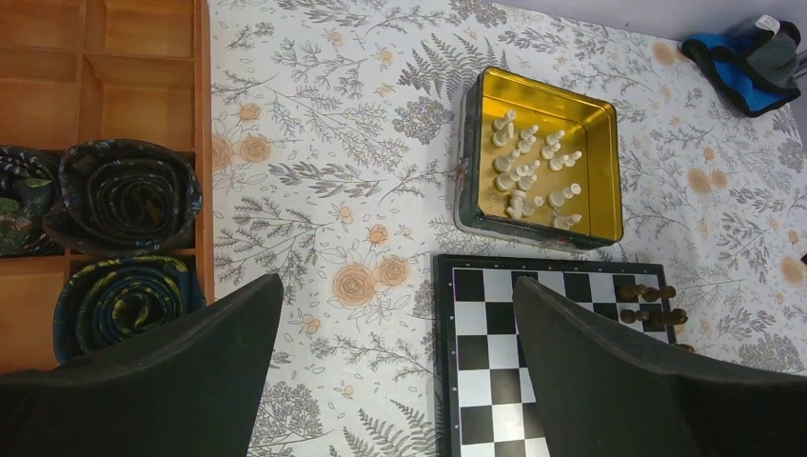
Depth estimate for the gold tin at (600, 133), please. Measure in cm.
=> 48.0
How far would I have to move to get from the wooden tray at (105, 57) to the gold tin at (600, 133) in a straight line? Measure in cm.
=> 49.8
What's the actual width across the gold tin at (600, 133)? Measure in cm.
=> 18.3
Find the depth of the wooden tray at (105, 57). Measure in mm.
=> 328
